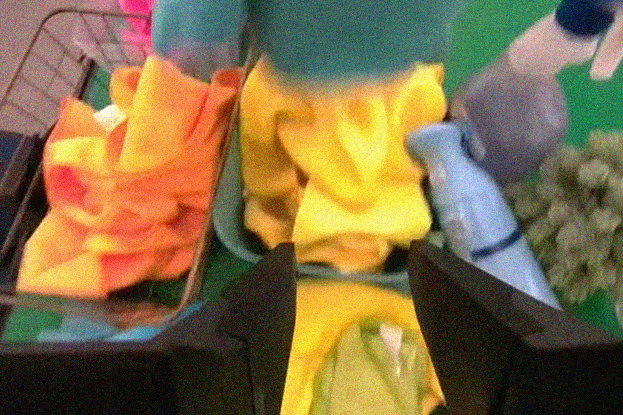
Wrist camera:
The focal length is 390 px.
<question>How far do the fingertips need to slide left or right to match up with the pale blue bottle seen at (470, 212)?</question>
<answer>123 mm right to line up with the pale blue bottle seen at (470, 212).</answer>
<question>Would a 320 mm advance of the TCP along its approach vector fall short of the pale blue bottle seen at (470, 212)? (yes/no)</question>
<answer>No</answer>
